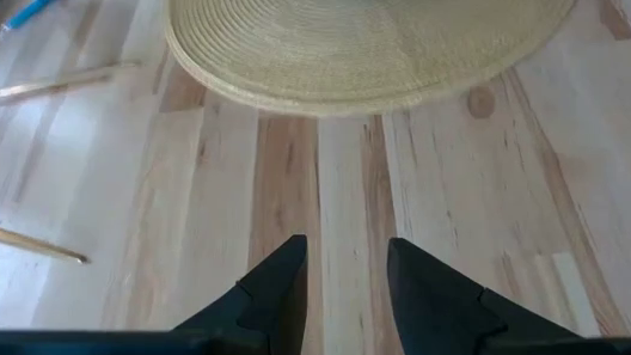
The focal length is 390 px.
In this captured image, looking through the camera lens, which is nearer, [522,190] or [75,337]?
[75,337]

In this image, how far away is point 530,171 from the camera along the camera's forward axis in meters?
0.226

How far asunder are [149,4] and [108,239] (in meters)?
0.257

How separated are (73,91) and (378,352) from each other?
329mm

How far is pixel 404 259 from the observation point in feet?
0.294

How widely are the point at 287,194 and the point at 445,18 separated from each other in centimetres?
18.9

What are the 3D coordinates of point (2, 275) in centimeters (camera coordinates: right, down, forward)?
(-20.7, 6.5, 25.3)

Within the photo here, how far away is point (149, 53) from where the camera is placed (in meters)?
0.349

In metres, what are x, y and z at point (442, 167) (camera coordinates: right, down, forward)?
(0.078, -0.006, 0.237)

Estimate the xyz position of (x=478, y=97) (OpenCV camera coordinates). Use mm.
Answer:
(110, -54, 260)

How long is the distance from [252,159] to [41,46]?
285mm

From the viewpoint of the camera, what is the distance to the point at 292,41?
12.64 inches

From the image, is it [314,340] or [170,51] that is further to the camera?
[170,51]

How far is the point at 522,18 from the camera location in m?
0.289

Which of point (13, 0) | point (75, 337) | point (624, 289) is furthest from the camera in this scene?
point (13, 0)

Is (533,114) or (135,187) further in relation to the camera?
(135,187)

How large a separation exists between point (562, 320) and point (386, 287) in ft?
0.280

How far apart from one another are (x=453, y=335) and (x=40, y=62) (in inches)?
17.42

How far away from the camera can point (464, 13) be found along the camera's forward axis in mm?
303

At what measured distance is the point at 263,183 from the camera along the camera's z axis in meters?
0.255

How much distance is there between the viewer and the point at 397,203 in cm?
23.0

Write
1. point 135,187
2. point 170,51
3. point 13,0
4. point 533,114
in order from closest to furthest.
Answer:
point 533,114
point 135,187
point 170,51
point 13,0

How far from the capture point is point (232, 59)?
32.2 centimetres
